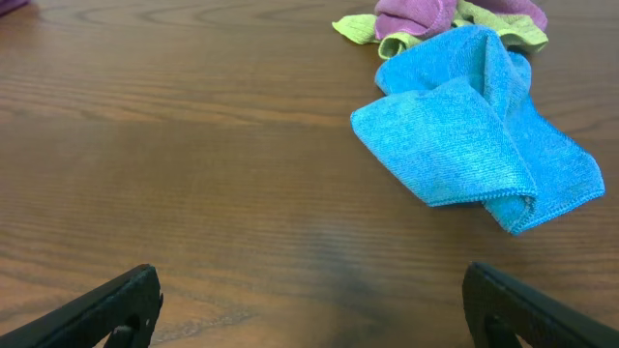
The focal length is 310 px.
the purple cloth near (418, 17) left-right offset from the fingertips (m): right 0.114
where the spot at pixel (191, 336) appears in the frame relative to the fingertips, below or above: below
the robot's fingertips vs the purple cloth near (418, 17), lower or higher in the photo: lower
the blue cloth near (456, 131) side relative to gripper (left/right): right
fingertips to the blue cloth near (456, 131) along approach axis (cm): 15.4
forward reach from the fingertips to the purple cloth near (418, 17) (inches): 11.4
